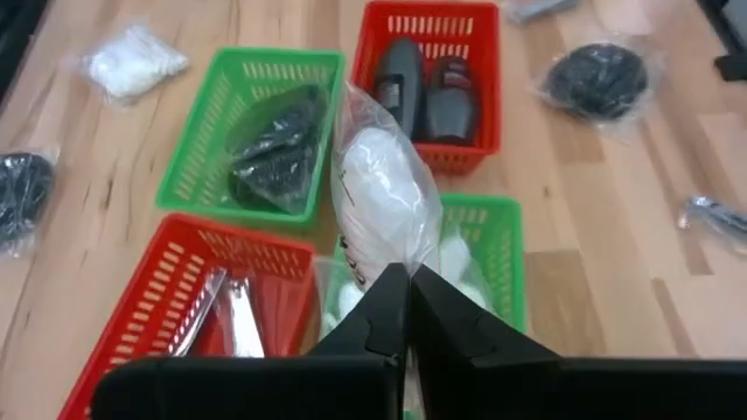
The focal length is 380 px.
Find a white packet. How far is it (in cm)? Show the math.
Position in the image: (135, 62)
Endpoints: (97, 84), (166, 42)
Size in pixels = √((166 − 97)² + (84 − 42)²) = 81 px
True size ≈ 8.0 cm
Depth = focal length × true size / size in pixels = 380 × 8.0 / 81 = 37.5 cm
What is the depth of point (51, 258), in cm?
31.3
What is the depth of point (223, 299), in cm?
28.0
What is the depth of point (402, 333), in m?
0.066
